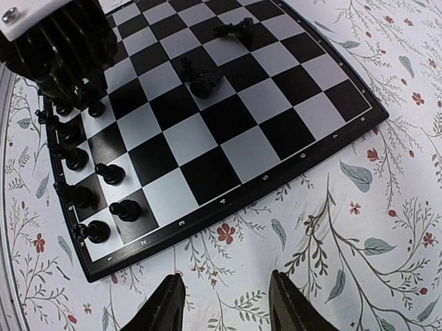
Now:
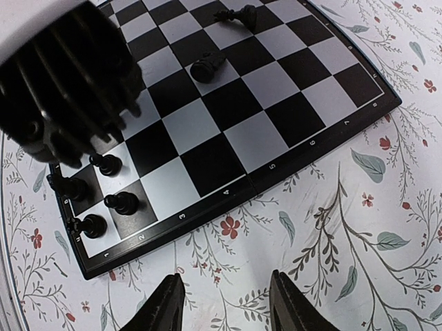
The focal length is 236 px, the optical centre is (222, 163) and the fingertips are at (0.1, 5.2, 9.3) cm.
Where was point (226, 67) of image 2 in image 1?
[223, 83]
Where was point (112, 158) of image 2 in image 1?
[115, 168]
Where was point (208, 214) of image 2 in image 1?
[205, 221]
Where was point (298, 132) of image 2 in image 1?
[289, 145]
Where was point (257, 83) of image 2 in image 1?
[252, 99]
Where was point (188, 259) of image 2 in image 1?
[186, 263]
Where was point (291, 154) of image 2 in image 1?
[283, 166]
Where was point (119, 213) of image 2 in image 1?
[123, 220]
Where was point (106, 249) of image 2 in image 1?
[109, 253]
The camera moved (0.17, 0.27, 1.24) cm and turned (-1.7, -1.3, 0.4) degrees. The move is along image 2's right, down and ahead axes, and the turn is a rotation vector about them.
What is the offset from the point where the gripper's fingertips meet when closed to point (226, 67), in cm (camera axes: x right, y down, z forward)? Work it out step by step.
Match in image 1: (223, 83)
Lens distortion: small
Corrected for the turn = (223, 83) rotated by (1.7, 1.3, -0.4) degrees = (228, 75)
Disparity in y = 75 - 67 = 8 px, too small to triangulate
Estimated depth ≈ 16.6 cm
Right of the camera ≈ 0.3 cm
Down from the camera ≈ -7.2 cm
From the fingertips = (right, down, depth) - fingertips = (0.3, -7.2, 16.6) - (0.1, 5.2, 9.3) = (0.2, -12.4, 7.3) cm
If I closed now, would that point be between the fingertips? no
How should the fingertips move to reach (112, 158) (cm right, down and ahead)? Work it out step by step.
Match in image 1: (115, 168)
Lens distortion: small
Corrected for the turn = (115, 168) rotated by (1.7, 1.3, -0.4) degrees = (121, 162)
Disparity in x = 121 - 112 = 9 px, too small to triangulate
Estimated depth ≈ 15.3 cm
Right of the camera ≈ -7.7 cm
Down from the camera ≈ -0.4 cm
From the fingertips = (right, down, depth) - fingertips = (-7.7, -0.4, 15.3) - (0.1, 5.2, 9.3) = (-7.8, -5.6, 6.0) cm
If I closed now, would that point be between the fingertips? no
